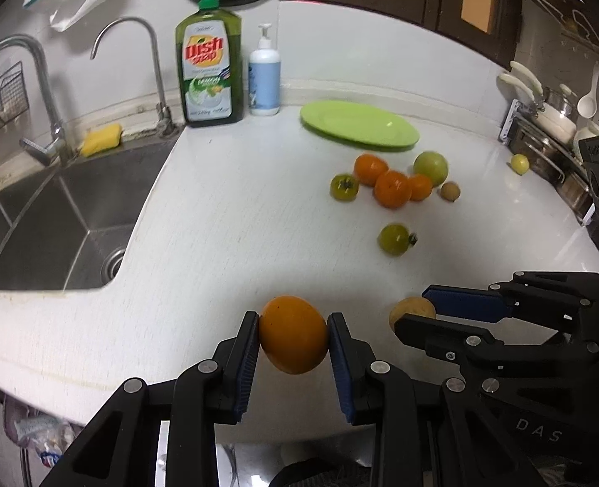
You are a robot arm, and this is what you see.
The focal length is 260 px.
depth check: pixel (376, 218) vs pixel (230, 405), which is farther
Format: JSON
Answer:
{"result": "pixel (376, 218)"}
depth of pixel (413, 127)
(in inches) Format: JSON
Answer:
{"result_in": 16.8}
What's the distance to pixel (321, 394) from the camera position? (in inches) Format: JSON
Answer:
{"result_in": 5.5}
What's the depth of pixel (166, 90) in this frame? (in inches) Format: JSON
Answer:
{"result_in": 16.7}
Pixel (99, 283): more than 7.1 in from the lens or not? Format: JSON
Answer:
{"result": true}
